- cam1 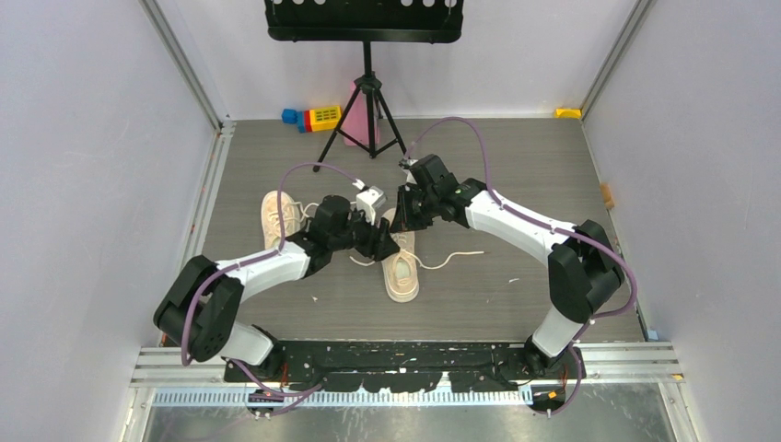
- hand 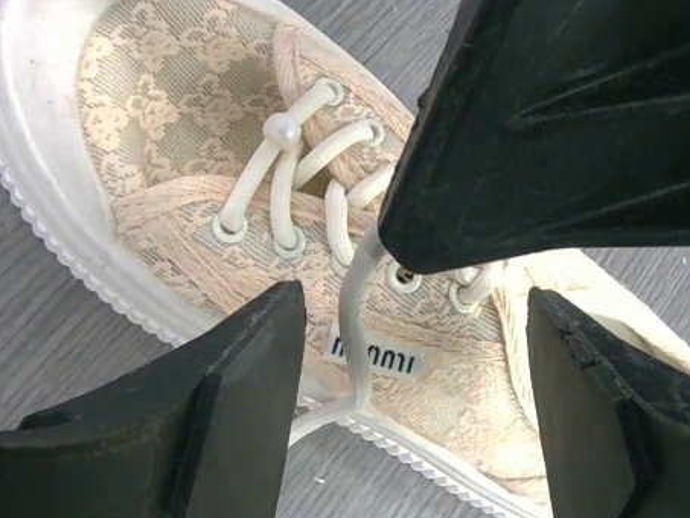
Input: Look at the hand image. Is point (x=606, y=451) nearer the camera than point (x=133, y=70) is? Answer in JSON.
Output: {"answer": true}
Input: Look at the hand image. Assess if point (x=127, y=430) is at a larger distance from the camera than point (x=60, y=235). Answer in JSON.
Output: {"answer": false}
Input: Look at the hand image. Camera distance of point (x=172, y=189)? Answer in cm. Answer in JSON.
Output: {"answer_cm": 17.0}
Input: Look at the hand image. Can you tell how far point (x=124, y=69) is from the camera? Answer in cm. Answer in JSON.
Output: {"answer_cm": 17.3}
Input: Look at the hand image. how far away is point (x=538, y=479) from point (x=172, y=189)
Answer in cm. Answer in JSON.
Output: {"answer_cm": 12.3}
